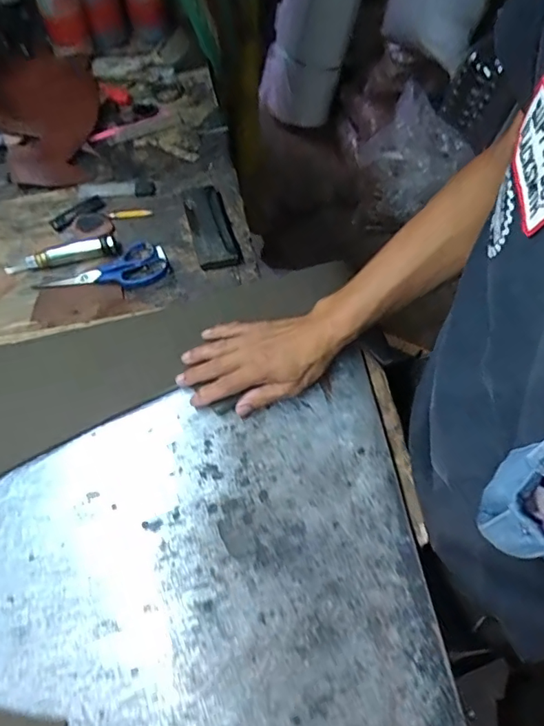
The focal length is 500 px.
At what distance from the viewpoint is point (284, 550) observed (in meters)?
0.479

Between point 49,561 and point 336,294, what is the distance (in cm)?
38.4

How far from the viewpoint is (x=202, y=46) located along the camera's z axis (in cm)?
91.8

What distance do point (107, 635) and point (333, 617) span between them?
7.92 inches

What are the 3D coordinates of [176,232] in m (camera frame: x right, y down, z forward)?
(-0.138, -0.189, 0.728)

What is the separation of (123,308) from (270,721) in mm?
455

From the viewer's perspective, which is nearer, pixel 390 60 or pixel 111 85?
pixel 111 85

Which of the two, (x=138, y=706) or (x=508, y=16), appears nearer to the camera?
(x=138, y=706)

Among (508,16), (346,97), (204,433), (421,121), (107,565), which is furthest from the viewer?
(346,97)

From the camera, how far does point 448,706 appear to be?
0.408 meters

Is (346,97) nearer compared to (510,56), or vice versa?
(510,56)

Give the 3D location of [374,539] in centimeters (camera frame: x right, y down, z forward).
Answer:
(9.7, 16.7, 47.5)

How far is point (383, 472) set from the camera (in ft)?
1.642

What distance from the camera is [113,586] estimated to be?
467mm

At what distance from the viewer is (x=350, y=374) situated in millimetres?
547

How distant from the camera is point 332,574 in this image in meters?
0.464

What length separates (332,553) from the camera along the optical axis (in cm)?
47.3

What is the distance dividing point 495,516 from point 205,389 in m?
0.313

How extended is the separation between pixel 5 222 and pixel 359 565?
64.8 centimetres

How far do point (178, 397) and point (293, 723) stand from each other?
317mm

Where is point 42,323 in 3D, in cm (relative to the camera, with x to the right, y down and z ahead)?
(-28.7, -4.9, 62.8)

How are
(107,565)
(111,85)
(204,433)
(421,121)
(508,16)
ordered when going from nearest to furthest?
(107,565), (204,433), (111,85), (508,16), (421,121)

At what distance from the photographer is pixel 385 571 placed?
46.0cm
